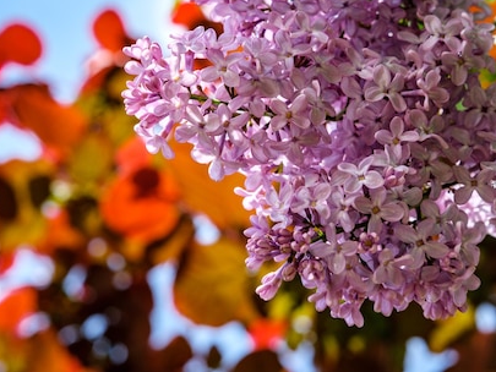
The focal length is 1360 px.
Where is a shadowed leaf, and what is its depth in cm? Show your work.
Location: (214, 284)
Edges: (203, 245), (224, 323)
Apparent size = sqrt((224 - 203)^2 + (323 - 245)^2) = 81 px
Actual size ≈ 5.7 cm
Depth = focal length * actual size / apparent size = 1360 * 5.7 / 81 = 95.7 cm
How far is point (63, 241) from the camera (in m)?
1.169
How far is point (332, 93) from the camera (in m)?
0.601
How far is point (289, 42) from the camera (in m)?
0.593
